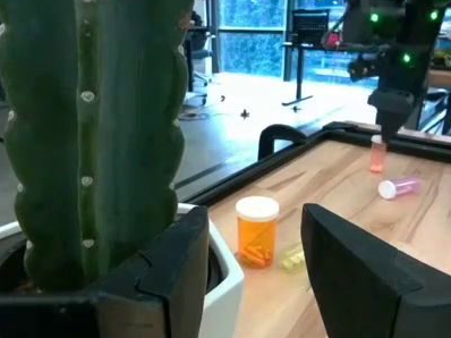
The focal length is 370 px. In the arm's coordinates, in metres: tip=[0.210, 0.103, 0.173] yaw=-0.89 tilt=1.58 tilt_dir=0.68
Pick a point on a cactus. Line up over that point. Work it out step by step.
Cactus: pixel (96, 5)
Where the gripper would land: below the image
Gap right in the image ≈ -0.048 m
Gap up in the image ≈ 0.021 m
Image right, in the arm's axes = (cos(yaw), sin(yaw)) = (cos(-0.89), sin(-0.89)) = (0.629, -0.777)
Image up, in the arm's axes = (-sin(yaw), cos(yaw)) = (0.777, 0.629)
Move = gap right × image right + gap up × image up = -0.048 × (0.629, -0.777) + 0.021 × (0.777, 0.629) = (-0.014, 0.051) m
Goal = tip + move = (0.210, 0.103) + (-0.014, 0.051) = (0.196, 0.154) m
Length of the move = √((-0.014)² + 0.051²) = 0.053 m
Lined up before the move (within 0.02 m)? 0.053 ≥ 0.02, so no
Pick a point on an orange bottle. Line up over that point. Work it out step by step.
Orange bottle: pixel (257, 209)
Where the gripper would land: below the image
Gap right in the image ≈ 0.031 m
Gap up in the image ≈ 0.244 m
Image right, in the arm's axes = (cos(yaw), sin(yaw)) = (cos(-0.89), sin(-0.89)) = (0.629, -0.777)
Image up, in the arm's axes = (-sin(yaw), cos(yaw)) = (0.777, 0.629)
Move = gap right × image right + gap up × image up = 0.031 × (0.629, -0.777) + 0.244 × (0.777, 0.629) = (0.209, 0.129) m
Goal = tip + move = (0.210, 0.103) + (0.209, 0.129) = (0.419, 0.232) m
Length of the move = √(0.209² + 0.129²) = 0.246 m
Lined up before the move (within 0.02 m)? 0.246 ≥ 0.02, so no
